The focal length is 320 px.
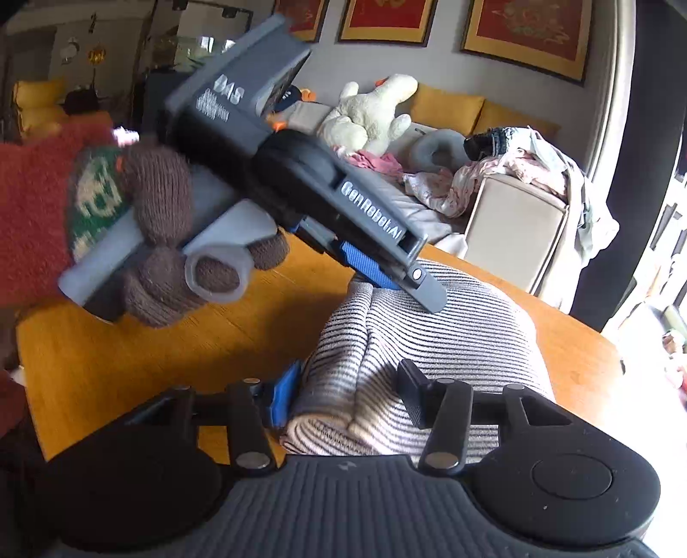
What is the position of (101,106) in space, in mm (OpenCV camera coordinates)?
(-2508, -1884, 2125)

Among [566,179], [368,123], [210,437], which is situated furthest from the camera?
[368,123]

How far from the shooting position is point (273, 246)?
0.164 m

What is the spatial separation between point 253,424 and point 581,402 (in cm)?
31.4

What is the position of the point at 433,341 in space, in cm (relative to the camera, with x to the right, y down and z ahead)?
(4.6, 2.6, 16.2)

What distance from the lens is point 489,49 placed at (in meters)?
1.177

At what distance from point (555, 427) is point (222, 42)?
10.702ft

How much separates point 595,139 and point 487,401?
3.905 ft

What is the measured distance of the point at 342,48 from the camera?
1.708 m

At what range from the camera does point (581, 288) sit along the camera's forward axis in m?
1.002

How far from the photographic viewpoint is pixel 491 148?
752mm

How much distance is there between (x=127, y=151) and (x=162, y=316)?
0.083 meters

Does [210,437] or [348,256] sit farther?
[348,256]

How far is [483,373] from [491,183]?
724mm

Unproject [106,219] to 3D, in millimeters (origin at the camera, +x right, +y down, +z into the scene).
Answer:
(-116, -34, 120)

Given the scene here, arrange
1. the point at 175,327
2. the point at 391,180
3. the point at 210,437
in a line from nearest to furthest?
1. the point at 210,437
2. the point at 175,327
3. the point at 391,180

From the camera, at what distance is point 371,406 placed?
0.392 ft

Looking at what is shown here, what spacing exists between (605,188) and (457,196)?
601 mm

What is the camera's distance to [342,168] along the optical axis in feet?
0.399

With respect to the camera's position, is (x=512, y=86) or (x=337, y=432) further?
(x=512, y=86)

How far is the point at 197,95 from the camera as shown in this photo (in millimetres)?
106

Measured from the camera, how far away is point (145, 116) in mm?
1781

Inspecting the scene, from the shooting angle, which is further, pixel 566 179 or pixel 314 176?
pixel 566 179
